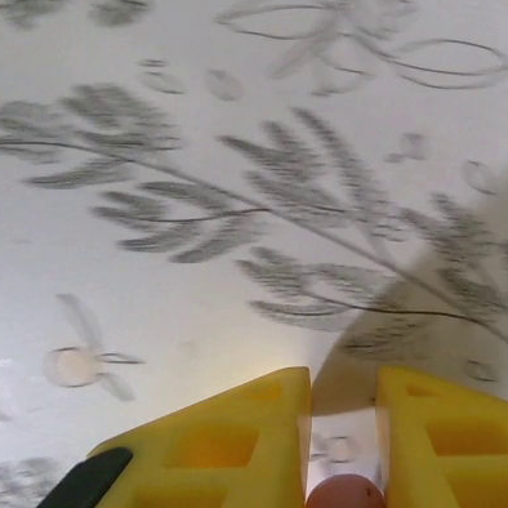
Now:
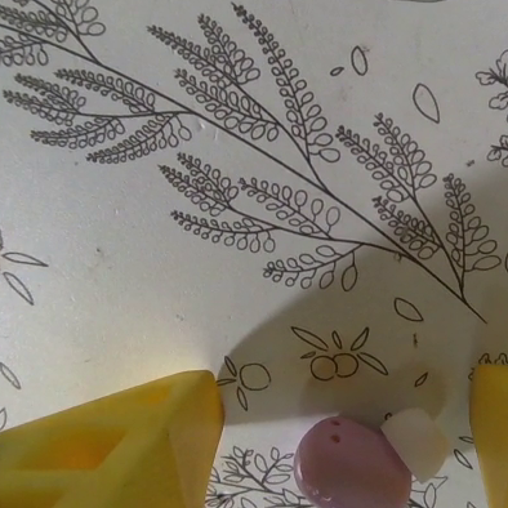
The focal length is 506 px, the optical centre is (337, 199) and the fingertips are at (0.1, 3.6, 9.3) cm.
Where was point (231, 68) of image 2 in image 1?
[300, 166]
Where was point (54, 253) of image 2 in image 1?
[147, 351]
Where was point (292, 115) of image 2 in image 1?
[357, 202]
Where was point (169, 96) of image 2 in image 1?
[244, 196]
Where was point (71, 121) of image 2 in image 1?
[156, 228]
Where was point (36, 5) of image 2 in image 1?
[121, 129]
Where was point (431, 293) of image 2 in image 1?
[501, 353]
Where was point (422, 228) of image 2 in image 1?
[486, 293]
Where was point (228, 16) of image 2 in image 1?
[294, 120]
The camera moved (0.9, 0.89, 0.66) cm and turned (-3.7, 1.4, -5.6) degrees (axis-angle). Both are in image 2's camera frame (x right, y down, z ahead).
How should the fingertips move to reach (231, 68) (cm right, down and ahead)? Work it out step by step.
Match in image 1: (300, 166)
Lens distortion: small
Corrected for the turn = (300, 166) rotated by (3.7, -1.4, 5.6) degrees = (292, 129)
Shift in x = 292 − 231 = 61 px
Pixels from centre = 292 − 337 = -45 px
Depth = (focal length × move right − pixels from centre × move ahead) / shift = (506 × 0.9 − (-45) × 0.66) / 61 = (455.4 − (-29.7)) / 61 = 485.1 / 61 = 8.0 cm
Right of the camera = (x − centre x) × depth / focal length = (231 − 337) × 8.0 / 506 = -1.7 cm
Down from the camera = (y − centre y) × depth / focal length = (68 − 199) × 8.0 / 506 = -2.1 cm
From the fingertips = (right, down, depth) − fingertips = (-1.7, -2.1, 8.0) − (0.1, 3.6, 9.3) = (-1.8, -5.7, -1.3) cm
Is that point where the fingertips would close? no
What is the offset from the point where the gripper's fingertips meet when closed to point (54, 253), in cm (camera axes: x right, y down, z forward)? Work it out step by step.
Match in image 1: (147, 351)
Lens distortion: small
Corrected for the turn = (147, 351) rotated by (3.7, -1.4, 5.6) degrees = (124, 298)
Shift in x = 124 − 54 = 70 px
Pixels from centre = 124 − 337 = -213 px
Depth = (focal length × move right − pixels from centre × move ahead) / shift = (506 × 0.9 − (-213) × 0.66) / 70 = (455.4 − (-140.58)) / 70 = 595.98 / 70 = 8.5 cm
Right of the camera = (x − centre x) × depth / focal length = (54 − 337) × 8.5 / 506 = -4.8 cm
Down from the camera = (y − centre y) × depth / focal length = (253 − 199) × 8.5 / 506 = 0.9 cm
From the fingertips = (right, down, depth) − fingertips = (-4.8, 0.9, 8.5) − (0.1, 3.6, 9.3) = (-4.9, -2.7, -0.8) cm
Is that point where the fingertips would close? no
